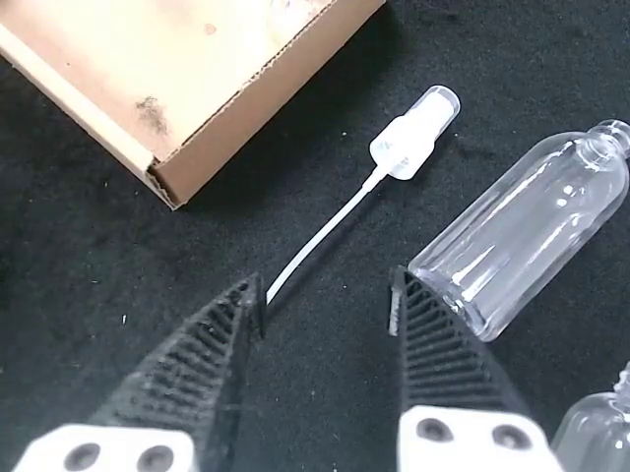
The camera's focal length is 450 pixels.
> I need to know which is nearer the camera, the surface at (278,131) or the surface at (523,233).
surface at (523,233)
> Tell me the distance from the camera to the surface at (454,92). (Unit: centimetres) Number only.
21.2
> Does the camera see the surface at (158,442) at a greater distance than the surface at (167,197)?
nope
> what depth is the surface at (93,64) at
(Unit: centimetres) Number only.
20.7
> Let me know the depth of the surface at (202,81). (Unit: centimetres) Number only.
20.9
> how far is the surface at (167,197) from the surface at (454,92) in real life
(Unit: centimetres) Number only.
14.0
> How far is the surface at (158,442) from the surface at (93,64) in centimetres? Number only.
19.0
